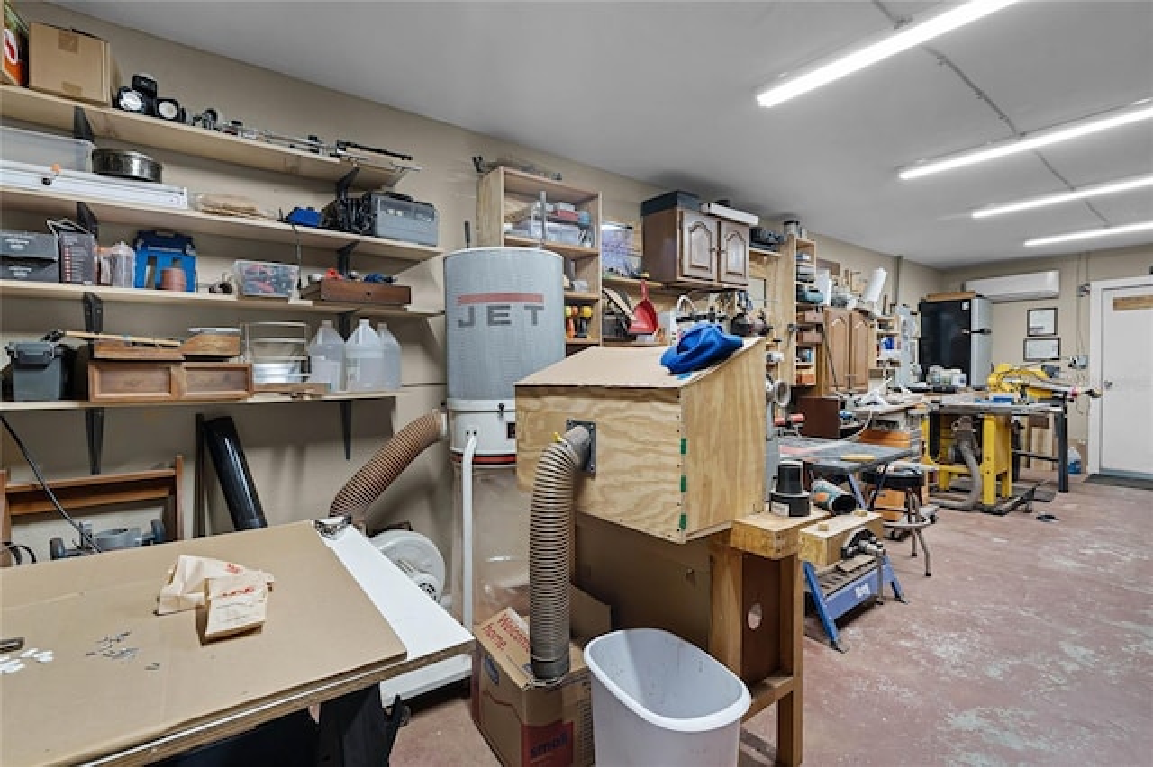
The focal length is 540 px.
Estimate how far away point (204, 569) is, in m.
1.118
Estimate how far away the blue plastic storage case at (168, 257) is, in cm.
224.6
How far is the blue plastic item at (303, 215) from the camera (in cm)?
239.5
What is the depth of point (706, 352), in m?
1.423
